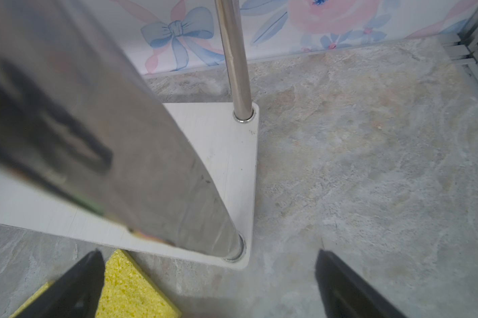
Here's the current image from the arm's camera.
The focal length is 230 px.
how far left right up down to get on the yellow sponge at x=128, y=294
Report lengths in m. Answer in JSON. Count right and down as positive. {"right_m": -0.110, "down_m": 0.214}
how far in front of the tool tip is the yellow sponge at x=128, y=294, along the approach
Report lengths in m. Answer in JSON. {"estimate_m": 0.110}
